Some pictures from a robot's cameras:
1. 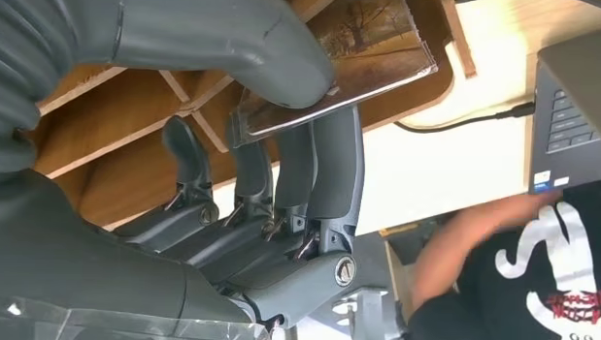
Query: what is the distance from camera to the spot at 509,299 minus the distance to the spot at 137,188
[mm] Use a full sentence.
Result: Measured from the camera, the spot at 509,299 sits behind the spot at 137,188 by 546 mm.
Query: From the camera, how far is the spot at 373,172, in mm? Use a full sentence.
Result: The spot at 373,172 appears at a camera distance of 504 mm.
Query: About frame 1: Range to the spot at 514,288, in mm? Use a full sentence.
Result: The spot at 514,288 appears at a camera distance of 795 mm.
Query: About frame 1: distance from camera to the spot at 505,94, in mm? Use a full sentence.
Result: From the lens, the spot at 505,94 is about 408 mm away.
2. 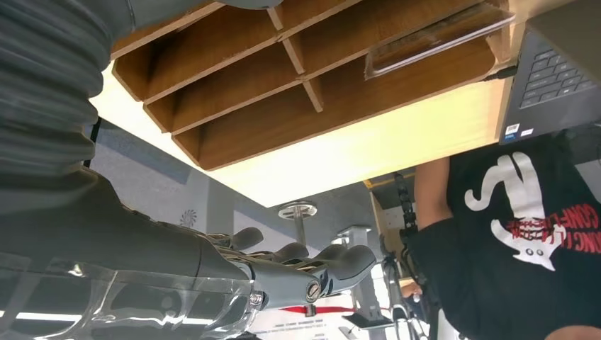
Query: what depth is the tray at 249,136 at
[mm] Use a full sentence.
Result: The estimated depth of the tray at 249,136 from the camera is 221 mm.
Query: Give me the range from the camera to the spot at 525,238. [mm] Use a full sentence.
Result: The spot at 525,238 appears at a camera distance of 753 mm.
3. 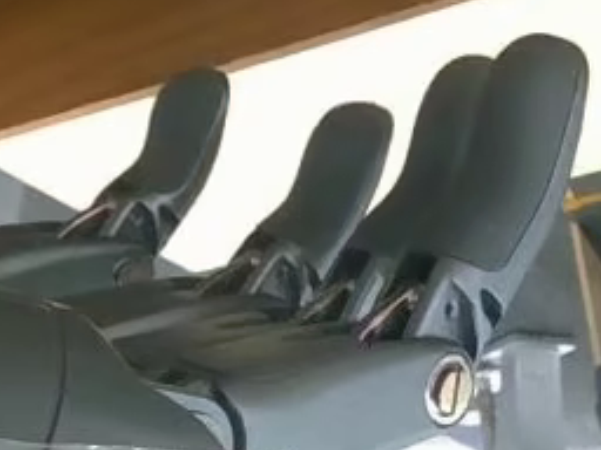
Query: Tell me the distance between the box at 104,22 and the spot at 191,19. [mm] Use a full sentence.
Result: Going straight from the box at 104,22 to the spot at 191,19 covers 22 mm.
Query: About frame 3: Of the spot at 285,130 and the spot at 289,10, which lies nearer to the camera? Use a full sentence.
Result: Of the spot at 285,130 and the spot at 289,10, the one in front from the camera's view is the spot at 289,10.
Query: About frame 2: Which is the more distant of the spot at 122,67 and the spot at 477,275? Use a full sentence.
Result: From the camera's viewpoint, the farther of the spot at 122,67 and the spot at 477,275 is the spot at 477,275.
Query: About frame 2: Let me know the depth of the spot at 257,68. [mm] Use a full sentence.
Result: The spot at 257,68 lies at roughly 198 mm from the camera.
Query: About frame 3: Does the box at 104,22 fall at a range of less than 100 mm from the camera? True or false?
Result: false
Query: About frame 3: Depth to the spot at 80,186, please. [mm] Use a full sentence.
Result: The camera is separated from the spot at 80,186 by 587 mm.
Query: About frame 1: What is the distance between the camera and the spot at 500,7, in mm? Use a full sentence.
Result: From the lens, the spot at 500,7 is about 316 mm away.
